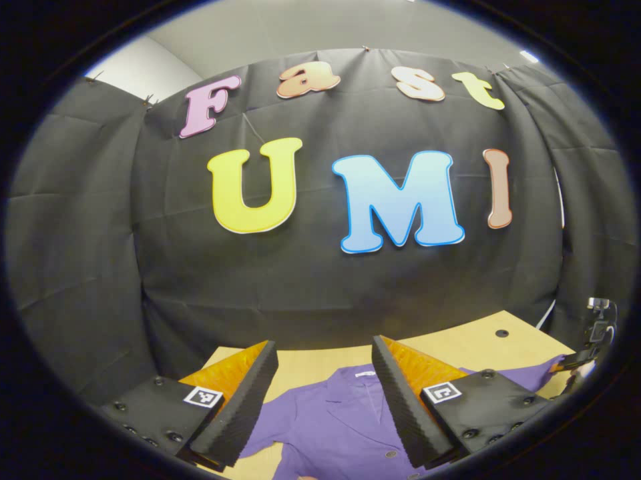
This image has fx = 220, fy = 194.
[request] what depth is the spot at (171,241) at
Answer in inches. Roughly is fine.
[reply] 30
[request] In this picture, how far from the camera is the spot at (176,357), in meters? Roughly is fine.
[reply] 0.79
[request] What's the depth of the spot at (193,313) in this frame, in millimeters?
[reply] 745
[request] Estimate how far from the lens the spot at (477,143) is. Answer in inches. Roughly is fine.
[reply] 24
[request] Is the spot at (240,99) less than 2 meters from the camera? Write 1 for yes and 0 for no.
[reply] 1
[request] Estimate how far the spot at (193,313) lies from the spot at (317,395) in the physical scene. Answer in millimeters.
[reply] 636
